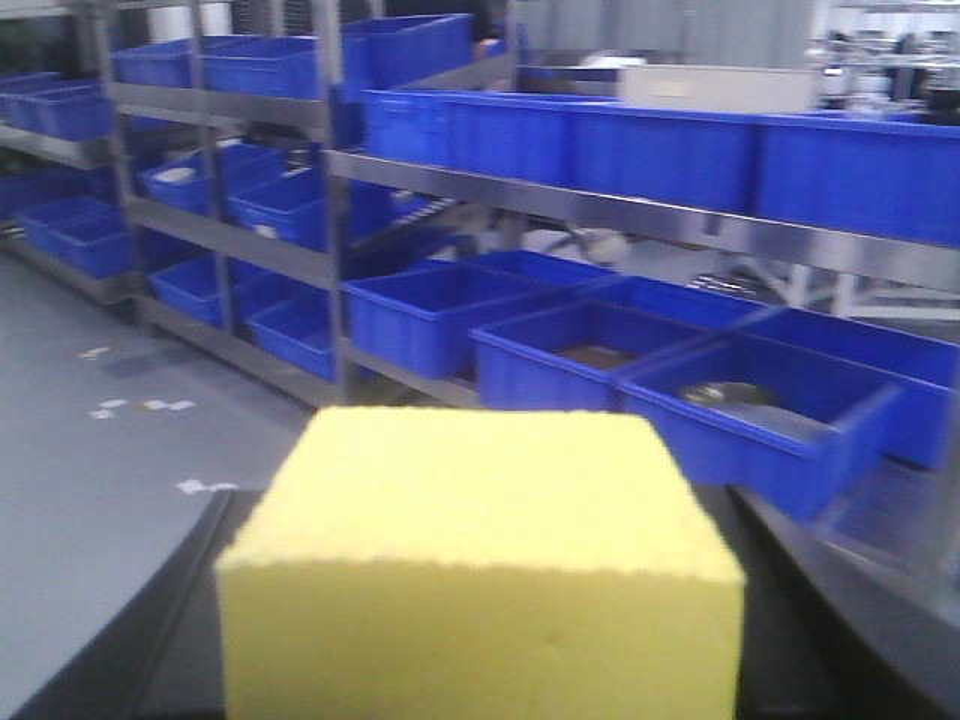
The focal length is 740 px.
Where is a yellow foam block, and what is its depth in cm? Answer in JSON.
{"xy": [480, 557], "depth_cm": 7.2}
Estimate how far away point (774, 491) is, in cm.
113.3
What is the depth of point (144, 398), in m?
2.437
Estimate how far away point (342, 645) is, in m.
0.073
